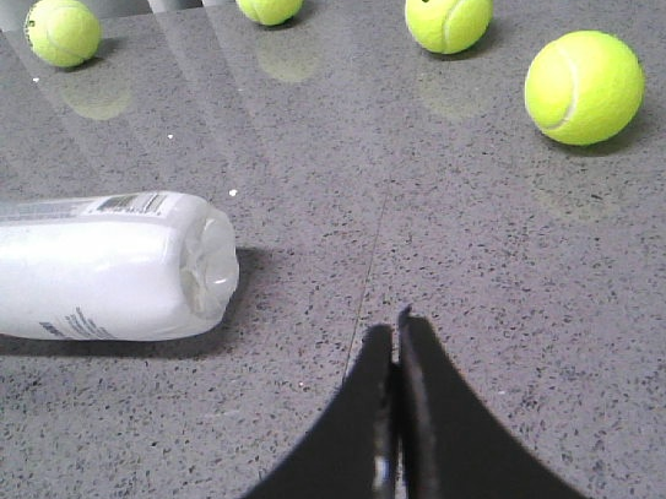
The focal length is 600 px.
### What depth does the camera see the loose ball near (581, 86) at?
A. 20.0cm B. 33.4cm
B

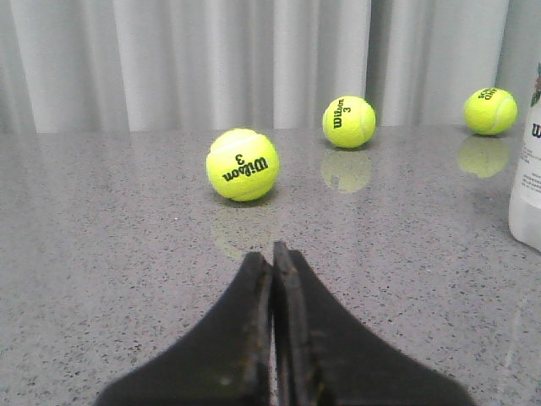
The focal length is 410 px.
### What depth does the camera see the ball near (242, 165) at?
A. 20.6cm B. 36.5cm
B

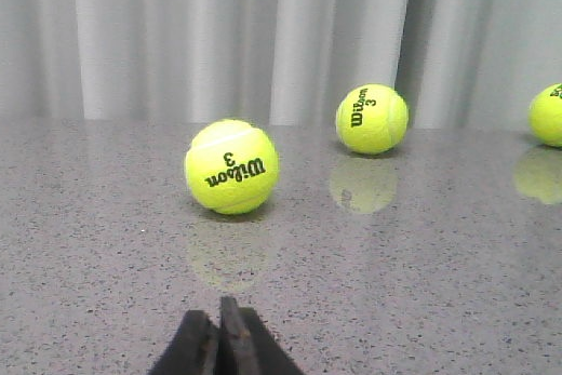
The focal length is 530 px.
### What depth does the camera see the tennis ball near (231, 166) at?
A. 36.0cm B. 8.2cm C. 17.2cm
A

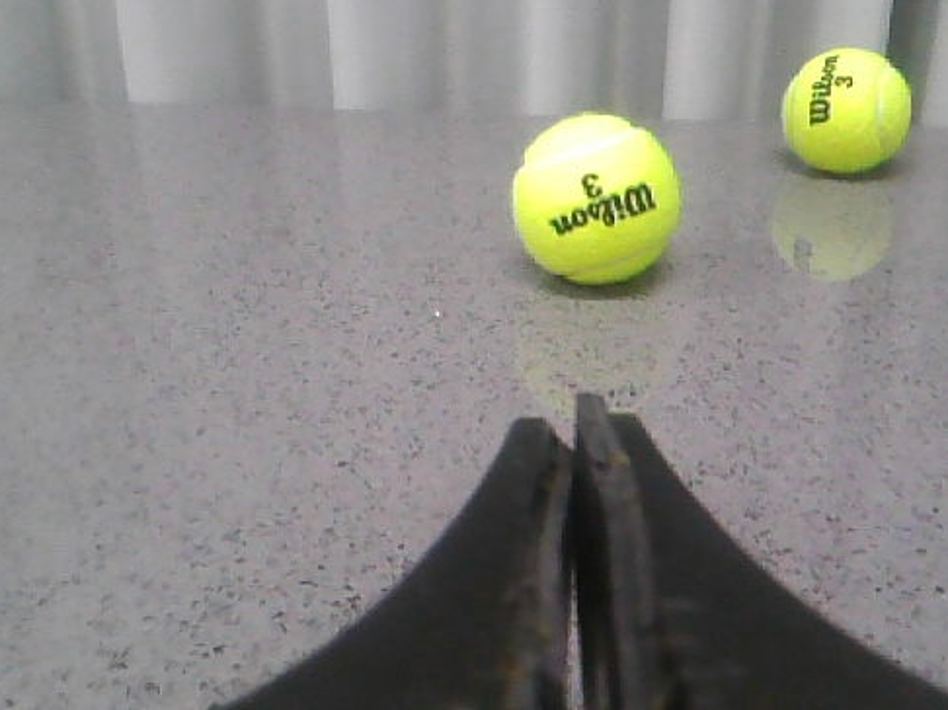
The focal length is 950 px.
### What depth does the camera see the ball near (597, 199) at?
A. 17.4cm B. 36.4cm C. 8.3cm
B

